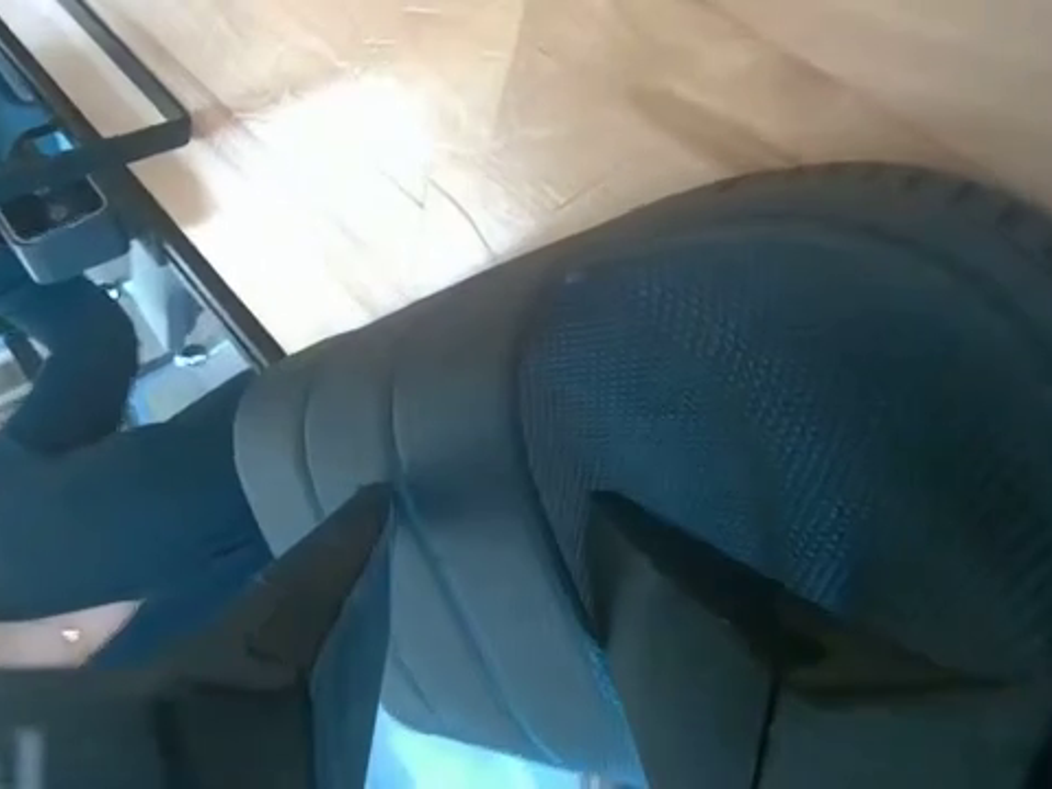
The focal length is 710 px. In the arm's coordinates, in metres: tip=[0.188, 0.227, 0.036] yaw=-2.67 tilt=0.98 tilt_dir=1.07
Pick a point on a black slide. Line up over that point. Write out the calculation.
Black slide: at (456, 459)
Where the gripper would land: (500, 513)
Error right in the picture ≈ -0.010 m
Error up in the picture ≈ 0.005 m
Picture right, in the arm's axes = (cos(yaw), sin(yaw)) = (cos(-2.67), sin(-2.67)) = (-0.891, -0.454)
Picture up, in the arm's axes = (-sin(yaw), cos(yaw)) = (0.454, -0.891)
Move = error right * picture right + error up * picture up = -0.010 * (-0.891, -0.454) + 0.005 * (0.454, -0.891) = (0.011, 0.000) m
New position = tip + move = (0.188, 0.227) + (0.011, 0.000) = (0.199, 0.227) m
Length of the move = sqrt(0.011^2 + 0.000^2) = 0.011 m
Lined up already (within 0.02 m)? 0.011 < 0.02, so yes
